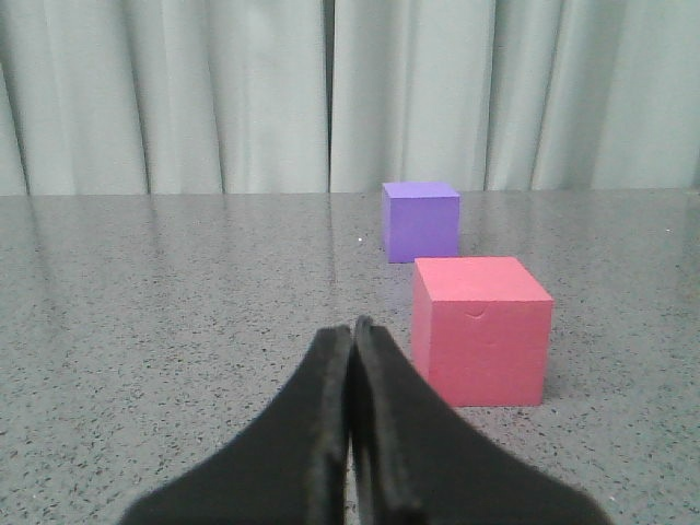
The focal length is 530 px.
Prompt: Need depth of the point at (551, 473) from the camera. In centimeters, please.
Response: 23.4 centimeters

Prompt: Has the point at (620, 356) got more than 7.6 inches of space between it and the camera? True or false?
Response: true

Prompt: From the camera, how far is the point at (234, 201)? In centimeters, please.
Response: 68.8 centimeters

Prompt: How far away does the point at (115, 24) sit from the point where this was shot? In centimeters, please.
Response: 65.2 centimeters

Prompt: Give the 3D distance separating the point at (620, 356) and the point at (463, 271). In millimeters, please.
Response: 117 millimeters

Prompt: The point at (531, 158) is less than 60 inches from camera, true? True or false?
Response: true

